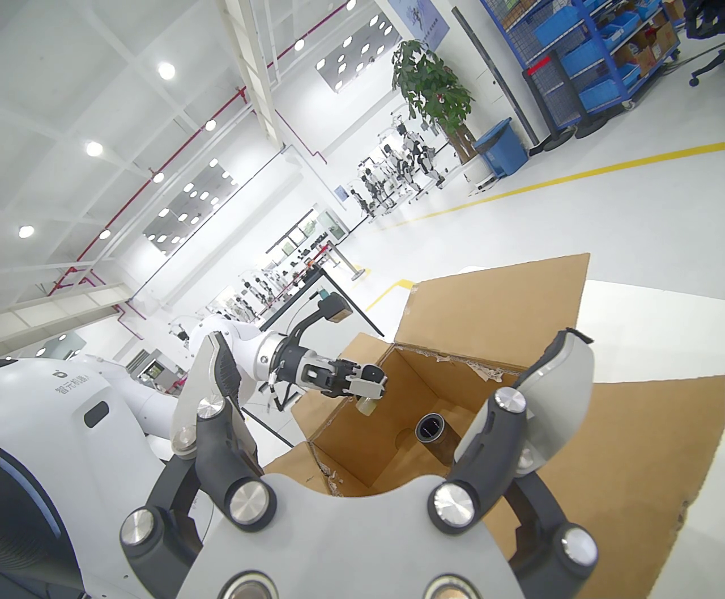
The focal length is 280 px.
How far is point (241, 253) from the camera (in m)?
6.062
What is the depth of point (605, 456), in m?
0.274
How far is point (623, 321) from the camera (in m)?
0.411
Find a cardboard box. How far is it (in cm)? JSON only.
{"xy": [627, 477], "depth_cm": 25.1}
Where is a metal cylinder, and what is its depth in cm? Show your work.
Location: (436, 425)
Opposite edges: (428, 450), (451, 427)
Size in the image = √((451 - 428)² + (450 - 427)²) = 33 px
Real size ≈ 4.8 cm
Distance = focal length × real size / size in the image = 280 × 4.8 / 33 = 40.7 cm
